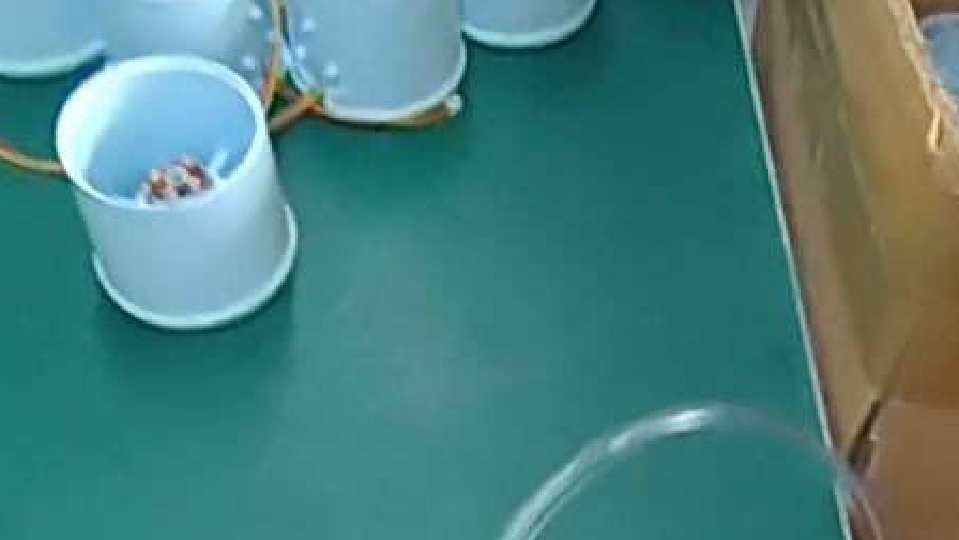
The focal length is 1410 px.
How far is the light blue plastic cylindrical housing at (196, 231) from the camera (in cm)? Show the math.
Endpoints: (133, 58), (221, 327)
Actual span ≈ 7.7 cm
Span in the image = √((221 - 133)² + (327 - 58)²) = 283 px
Distance from the camera = focal length × actual span / span in the image = 1410 × 7.7 / 283 = 38.4 cm
